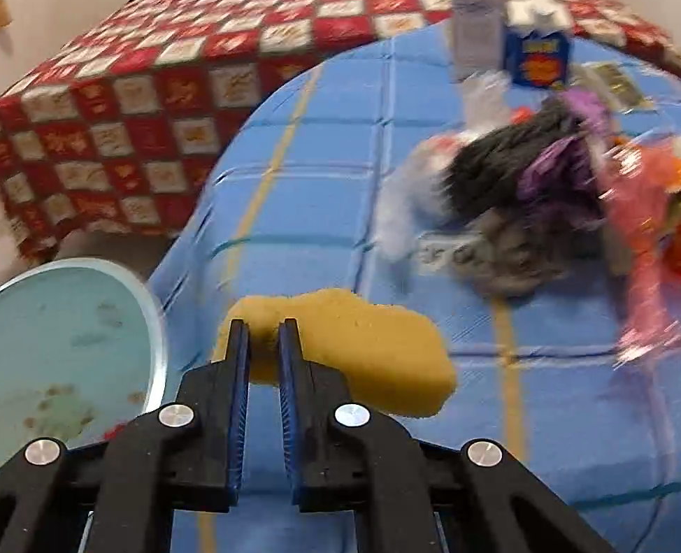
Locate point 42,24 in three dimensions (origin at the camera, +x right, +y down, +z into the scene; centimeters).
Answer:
(-156.7, -135.0, 160.9)

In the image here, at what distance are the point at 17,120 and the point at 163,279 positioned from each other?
0.659 m

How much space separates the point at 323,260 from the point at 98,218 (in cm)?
90.0

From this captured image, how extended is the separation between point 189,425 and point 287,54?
0.682 metres

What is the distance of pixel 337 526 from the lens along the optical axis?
190 mm

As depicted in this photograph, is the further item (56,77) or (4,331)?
(56,77)

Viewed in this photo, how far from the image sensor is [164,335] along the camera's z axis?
0.774ft

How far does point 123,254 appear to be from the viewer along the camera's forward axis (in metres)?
1.154

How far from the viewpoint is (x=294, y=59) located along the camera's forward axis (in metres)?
0.638

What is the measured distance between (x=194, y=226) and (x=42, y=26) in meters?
2.269

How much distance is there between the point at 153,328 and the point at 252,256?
7.5 cm

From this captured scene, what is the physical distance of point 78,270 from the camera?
0.286m

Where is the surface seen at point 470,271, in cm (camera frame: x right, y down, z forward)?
(7.6, -0.2, 24.4)

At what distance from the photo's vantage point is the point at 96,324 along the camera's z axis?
32.5 cm

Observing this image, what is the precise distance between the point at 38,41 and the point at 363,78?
2236mm

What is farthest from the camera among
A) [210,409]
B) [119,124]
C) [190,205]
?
[190,205]

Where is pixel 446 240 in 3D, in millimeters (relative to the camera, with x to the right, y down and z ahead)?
(67, -21, 264)

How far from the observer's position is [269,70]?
0.653m

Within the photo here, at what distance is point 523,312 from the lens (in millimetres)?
219

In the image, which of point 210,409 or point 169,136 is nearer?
point 210,409

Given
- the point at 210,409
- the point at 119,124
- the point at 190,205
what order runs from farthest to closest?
1. the point at 190,205
2. the point at 119,124
3. the point at 210,409

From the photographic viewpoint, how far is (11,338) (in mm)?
288

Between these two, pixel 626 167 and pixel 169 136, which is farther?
pixel 169 136
